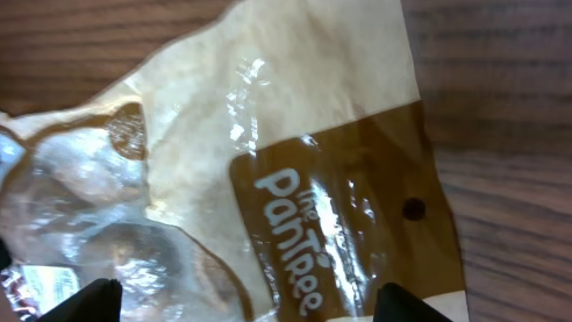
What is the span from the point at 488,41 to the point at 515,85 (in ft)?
0.051

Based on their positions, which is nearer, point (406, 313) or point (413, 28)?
point (406, 313)

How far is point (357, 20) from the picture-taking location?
12.4cm

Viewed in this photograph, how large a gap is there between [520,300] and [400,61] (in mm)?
94

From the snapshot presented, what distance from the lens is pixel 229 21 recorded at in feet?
0.441

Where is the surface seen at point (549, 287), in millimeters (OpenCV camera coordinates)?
(88, 43, 135)

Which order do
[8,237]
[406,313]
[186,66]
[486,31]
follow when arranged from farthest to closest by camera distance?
[8,237] > [186,66] > [486,31] > [406,313]

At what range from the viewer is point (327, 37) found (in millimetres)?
127

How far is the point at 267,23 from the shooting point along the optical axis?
0.130 m

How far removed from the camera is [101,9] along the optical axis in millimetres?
154

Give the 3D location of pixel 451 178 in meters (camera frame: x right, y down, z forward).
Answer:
(0.056, 0.006, 0.133)

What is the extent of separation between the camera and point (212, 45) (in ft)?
0.444

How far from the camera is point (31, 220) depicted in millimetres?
158

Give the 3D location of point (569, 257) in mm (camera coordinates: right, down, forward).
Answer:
(91, 31, 130)

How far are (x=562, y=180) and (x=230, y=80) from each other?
0.361 feet

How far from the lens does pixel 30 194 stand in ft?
0.511

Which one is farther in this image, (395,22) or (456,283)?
(456,283)

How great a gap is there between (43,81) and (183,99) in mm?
95

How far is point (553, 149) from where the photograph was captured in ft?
0.397

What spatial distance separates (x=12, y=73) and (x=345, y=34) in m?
0.172

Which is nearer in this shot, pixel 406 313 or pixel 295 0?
pixel 406 313

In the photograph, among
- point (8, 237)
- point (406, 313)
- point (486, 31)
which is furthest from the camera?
point (8, 237)

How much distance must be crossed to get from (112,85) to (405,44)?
12.4 centimetres
